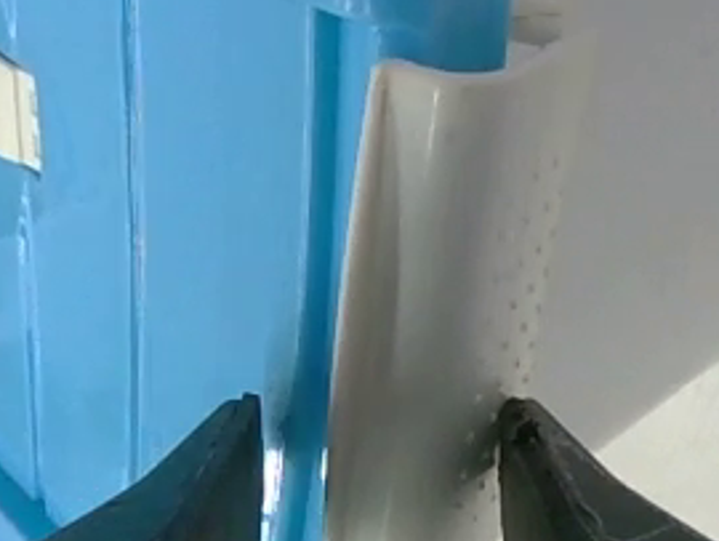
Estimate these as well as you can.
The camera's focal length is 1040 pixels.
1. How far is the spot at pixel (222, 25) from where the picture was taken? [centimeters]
13.8 centimeters.
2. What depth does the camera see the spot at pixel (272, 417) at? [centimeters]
It's 15.3 centimeters away.
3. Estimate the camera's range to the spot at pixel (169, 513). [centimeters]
About 9.9 centimeters from the camera.
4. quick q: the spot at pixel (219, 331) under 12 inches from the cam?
Yes
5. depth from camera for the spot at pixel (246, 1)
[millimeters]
It's roughly 134 millimeters from the lens.
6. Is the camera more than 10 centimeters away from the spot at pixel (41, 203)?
Yes
